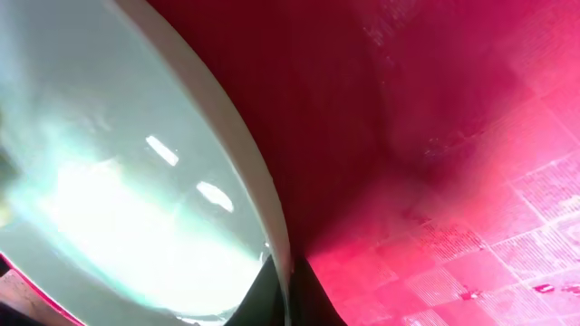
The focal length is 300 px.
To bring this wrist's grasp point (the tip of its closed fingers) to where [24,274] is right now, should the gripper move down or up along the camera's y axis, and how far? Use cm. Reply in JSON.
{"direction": "down", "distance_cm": 2.4}

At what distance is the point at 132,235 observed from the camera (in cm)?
12.3

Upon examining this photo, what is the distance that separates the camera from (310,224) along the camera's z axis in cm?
8.6

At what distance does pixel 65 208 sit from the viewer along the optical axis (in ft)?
0.44

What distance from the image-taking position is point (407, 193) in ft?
0.23

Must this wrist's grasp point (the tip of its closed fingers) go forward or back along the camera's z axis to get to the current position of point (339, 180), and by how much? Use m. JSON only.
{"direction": "back", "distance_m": 0.019}

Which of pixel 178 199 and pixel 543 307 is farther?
pixel 178 199

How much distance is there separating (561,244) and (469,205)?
1.9cm

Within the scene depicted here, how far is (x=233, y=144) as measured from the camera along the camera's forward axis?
0.07 m

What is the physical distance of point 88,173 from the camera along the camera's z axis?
0.11 metres

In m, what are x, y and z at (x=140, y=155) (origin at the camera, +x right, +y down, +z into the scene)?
(-0.048, -0.002, 0.096)

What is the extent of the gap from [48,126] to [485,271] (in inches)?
5.81

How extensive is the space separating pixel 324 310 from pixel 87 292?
154mm

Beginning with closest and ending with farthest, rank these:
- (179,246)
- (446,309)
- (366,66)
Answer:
1. (366,66)
2. (446,309)
3. (179,246)

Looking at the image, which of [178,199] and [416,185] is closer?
[416,185]

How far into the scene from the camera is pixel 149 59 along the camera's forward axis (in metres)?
0.07

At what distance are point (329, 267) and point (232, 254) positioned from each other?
3.4 centimetres

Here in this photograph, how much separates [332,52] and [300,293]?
0.179ft

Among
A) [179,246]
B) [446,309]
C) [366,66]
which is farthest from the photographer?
[179,246]

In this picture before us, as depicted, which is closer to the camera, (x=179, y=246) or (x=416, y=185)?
(x=416, y=185)

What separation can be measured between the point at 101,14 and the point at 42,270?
0.486ft

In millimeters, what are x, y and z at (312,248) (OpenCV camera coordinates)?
(8, 27, 91)

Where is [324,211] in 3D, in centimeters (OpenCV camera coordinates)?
(1.0, 1.4, 8.2)

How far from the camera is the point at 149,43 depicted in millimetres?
73

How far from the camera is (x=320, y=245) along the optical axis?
89mm

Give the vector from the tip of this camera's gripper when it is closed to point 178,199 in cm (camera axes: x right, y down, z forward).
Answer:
(-3.7, -2.2, 0.5)

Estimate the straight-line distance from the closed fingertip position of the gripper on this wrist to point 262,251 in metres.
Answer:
0.01
